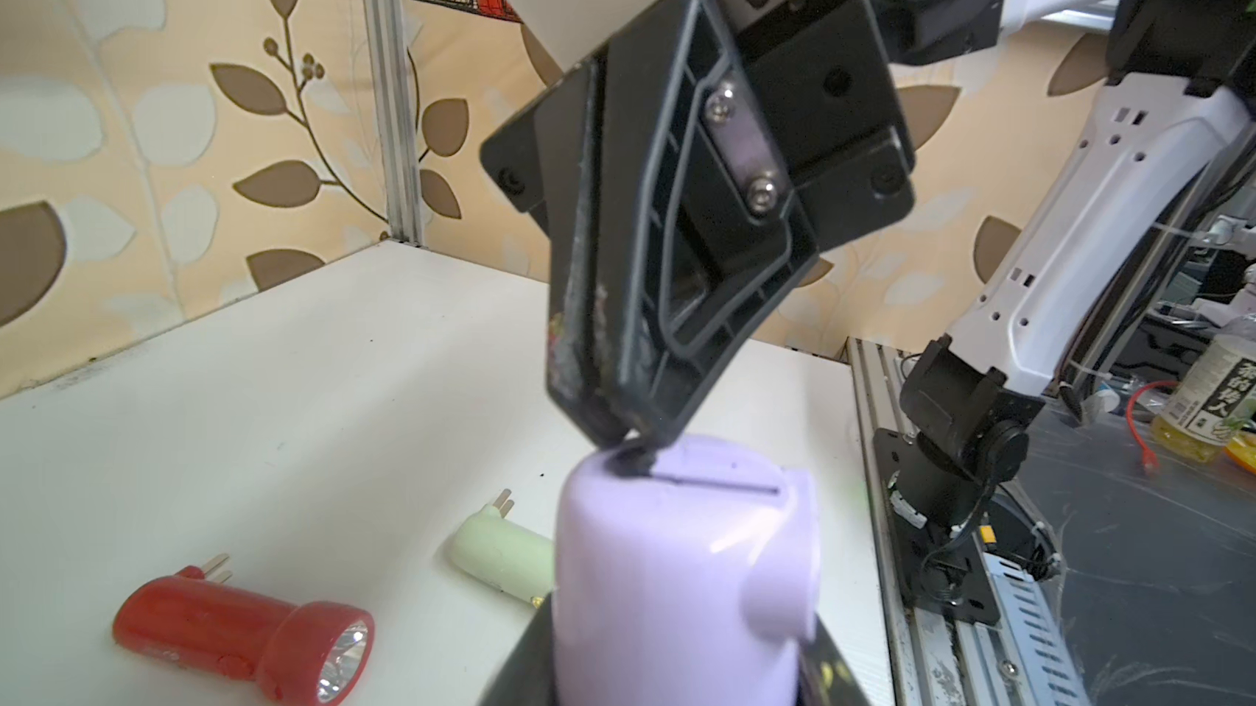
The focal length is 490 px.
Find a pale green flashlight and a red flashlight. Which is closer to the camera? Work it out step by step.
Pale green flashlight: at (503, 554), depth: about 31.8 cm
Red flashlight: at (223, 632), depth: about 25.5 cm
Comparison: 25.5 < 31.8
Closer: red flashlight
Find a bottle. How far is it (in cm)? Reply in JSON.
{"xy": [1225, 389], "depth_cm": 55.2}
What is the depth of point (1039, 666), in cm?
33.9
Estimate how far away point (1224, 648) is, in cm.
37.3
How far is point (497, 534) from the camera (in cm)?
32.5
